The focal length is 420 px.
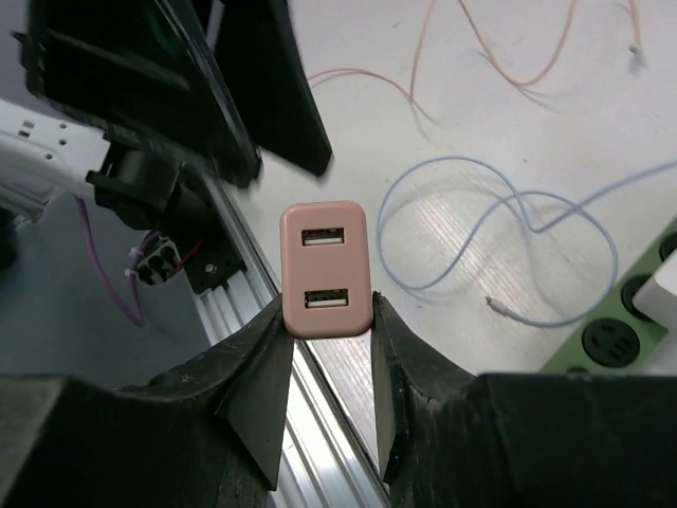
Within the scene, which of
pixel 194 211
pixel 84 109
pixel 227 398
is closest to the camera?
pixel 227 398

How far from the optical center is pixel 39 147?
382 mm

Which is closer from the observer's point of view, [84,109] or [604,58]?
[84,109]

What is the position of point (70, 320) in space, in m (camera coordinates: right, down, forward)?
(-0.381, 0.094, 0.567)

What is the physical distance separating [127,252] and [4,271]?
0.271 meters

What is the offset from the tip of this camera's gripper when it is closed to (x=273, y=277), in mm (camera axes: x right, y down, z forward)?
(-78, 11, 325)

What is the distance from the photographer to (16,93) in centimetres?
58.0

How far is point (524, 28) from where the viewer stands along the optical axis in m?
0.473

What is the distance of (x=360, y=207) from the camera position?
12.4 cm

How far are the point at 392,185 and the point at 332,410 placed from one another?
24.0cm

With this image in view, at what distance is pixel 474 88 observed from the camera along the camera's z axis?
0.467m

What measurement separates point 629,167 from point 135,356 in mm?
565

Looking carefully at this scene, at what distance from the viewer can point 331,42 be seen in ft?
1.924

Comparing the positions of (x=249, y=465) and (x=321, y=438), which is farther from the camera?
(x=321, y=438)

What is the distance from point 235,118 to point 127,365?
47.0 cm

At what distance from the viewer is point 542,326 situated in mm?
349

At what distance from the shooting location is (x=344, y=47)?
1.882 ft

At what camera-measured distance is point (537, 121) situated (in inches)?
16.67

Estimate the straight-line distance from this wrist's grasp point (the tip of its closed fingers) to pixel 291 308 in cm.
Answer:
3.2

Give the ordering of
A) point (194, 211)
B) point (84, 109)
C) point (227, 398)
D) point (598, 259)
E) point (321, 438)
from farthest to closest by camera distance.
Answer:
point (194, 211) → point (321, 438) → point (598, 259) → point (84, 109) → point (227, 398)

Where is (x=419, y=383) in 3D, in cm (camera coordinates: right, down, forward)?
(1.3, 2.3, 7.2)

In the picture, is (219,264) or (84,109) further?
(219,264)

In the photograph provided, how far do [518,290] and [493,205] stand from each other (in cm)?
8.9

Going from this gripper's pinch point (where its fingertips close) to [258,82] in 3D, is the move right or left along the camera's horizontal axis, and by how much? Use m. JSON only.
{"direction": "left", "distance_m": 0.032}

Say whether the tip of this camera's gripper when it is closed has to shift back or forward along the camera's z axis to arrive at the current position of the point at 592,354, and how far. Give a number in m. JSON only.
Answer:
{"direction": "forward", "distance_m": 0.152}

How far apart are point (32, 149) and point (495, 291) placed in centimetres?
44.4

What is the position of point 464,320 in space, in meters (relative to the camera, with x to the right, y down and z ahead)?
(0.107, 0.062, 0.376)
